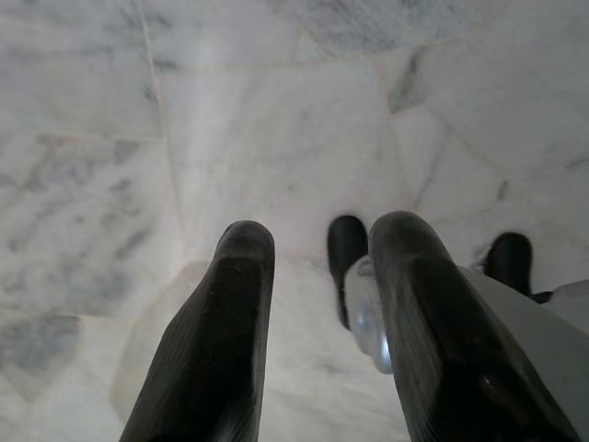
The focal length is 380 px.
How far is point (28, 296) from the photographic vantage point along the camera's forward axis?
652 millimetres

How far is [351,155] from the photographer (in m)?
0.620

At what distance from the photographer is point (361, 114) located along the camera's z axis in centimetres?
61.4

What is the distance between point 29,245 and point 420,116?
2.306 feet

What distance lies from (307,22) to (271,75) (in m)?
0.104

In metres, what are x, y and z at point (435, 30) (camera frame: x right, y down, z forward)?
(0.222, -0.309, 0.600)

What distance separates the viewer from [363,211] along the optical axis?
627 mm

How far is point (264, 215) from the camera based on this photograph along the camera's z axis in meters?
0.631

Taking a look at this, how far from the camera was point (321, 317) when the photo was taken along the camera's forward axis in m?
0.642

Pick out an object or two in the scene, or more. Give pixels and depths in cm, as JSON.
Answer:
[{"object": "marble floor", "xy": [275, 128], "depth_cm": 61.8}]

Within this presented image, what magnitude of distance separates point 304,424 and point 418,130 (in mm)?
546

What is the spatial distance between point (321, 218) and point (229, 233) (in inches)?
20.50

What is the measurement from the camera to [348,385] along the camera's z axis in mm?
652

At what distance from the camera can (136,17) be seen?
0.607 metres

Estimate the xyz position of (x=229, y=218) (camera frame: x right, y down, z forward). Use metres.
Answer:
(-0.117, -0.005, 0.632)
